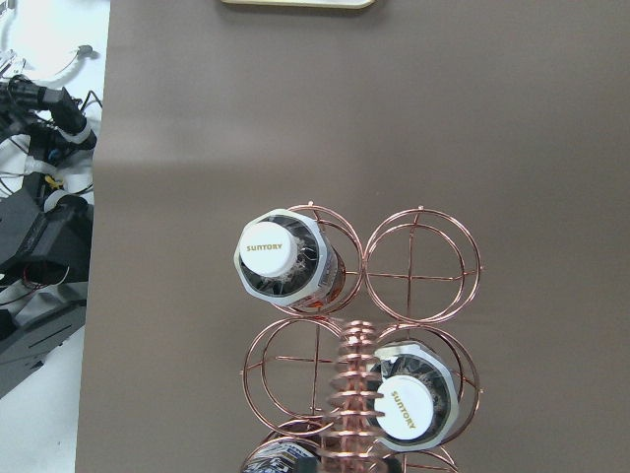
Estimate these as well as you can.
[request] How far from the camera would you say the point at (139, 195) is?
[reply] ~559 mm.
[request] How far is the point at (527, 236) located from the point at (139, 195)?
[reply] ~459 mm.
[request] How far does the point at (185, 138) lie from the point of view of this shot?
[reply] ~561 mm.
